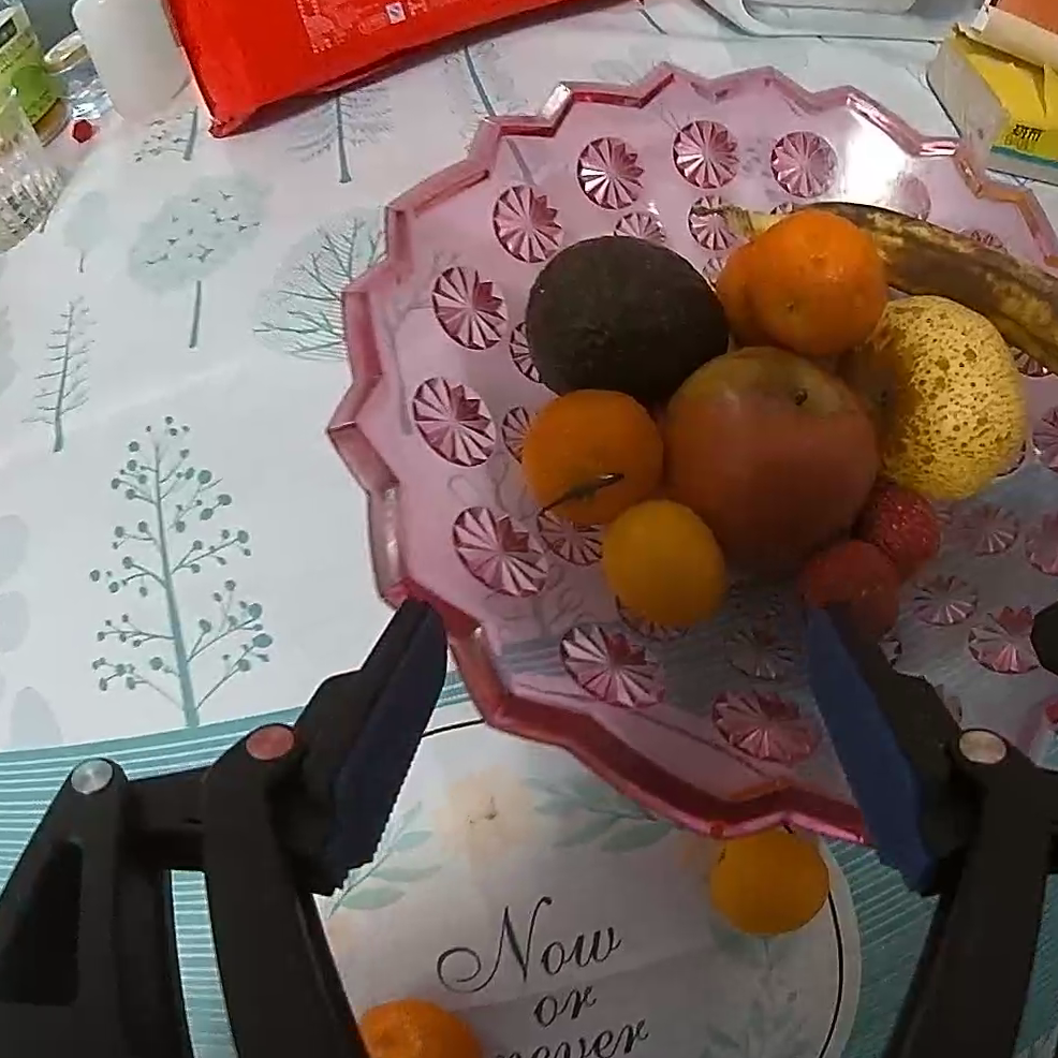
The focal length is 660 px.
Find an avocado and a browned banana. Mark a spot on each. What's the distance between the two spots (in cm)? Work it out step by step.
Avocado: pixel (619, 316), depth ≈ 19.1 cm
Browned banana: pixel (1030, 306), depth ≈ 18.2 cm
Offset in the image plane ≈ 13.4 cm
Depth offset = 19.1 − 18.2 = 0.9 cm
Total distance = √(offset in the image plane² + depth offset²) = √(13.4² + 0.9²) = 13.4 cm
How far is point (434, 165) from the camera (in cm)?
30.6
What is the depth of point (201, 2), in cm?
24.4
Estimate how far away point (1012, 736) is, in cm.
13.5
